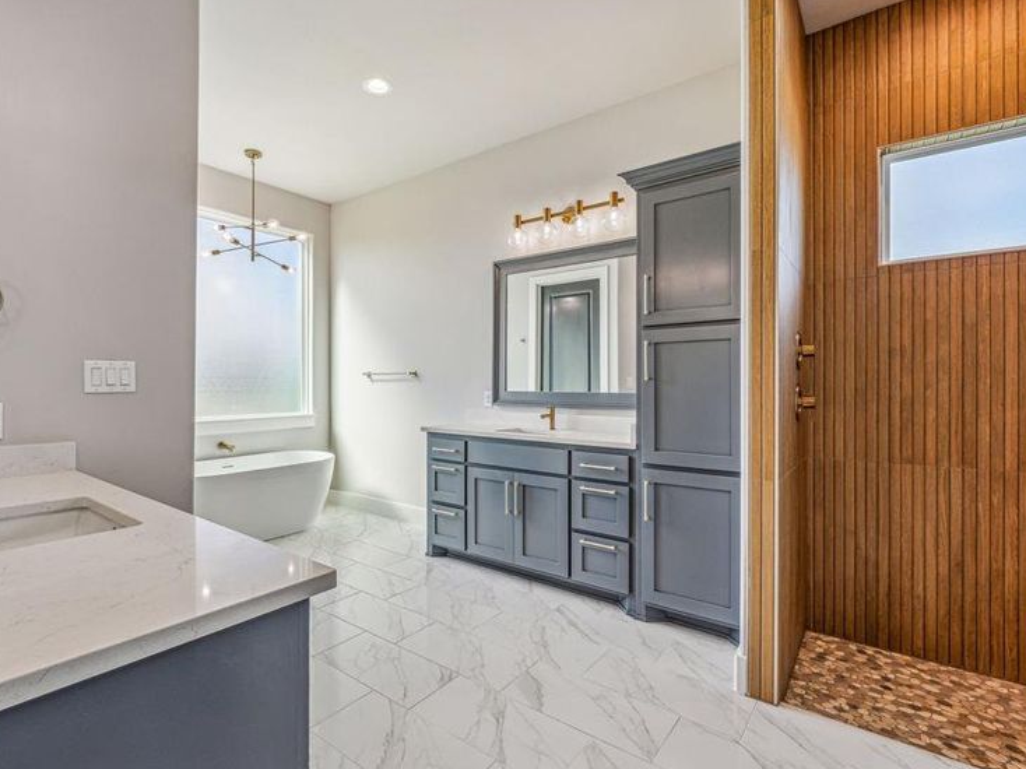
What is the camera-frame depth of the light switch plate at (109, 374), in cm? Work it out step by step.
Edges: (83, 377), (136, 377)
True span parallel to the image plane ≈ 18.1 cm
Span in pixels = 136 − 83 = 53 px
Focal length ≈ 550 px
Distance from the camera = focal length × true span ÷ span in pixels = 550 × 18.1 ÷ 53 = 187.8 cm
